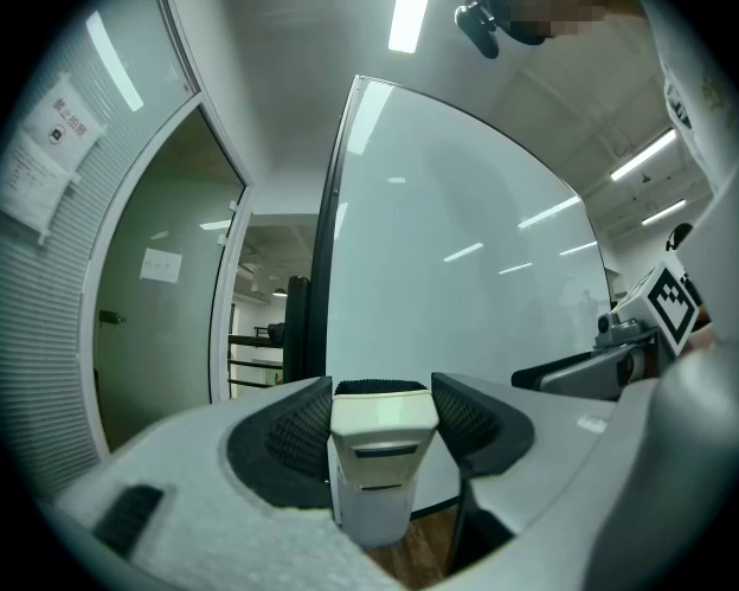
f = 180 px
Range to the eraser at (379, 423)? Roughly 6.5 centimetres.
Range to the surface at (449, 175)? Roughly 25.1 centimetres.
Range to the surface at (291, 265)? Roughly 340.6 centimetres.
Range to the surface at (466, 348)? Roughly 20.1 centimetres.
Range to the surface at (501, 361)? Roughly 21.1 centimetres.
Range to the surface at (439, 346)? Roughly 19.4 centimetres.
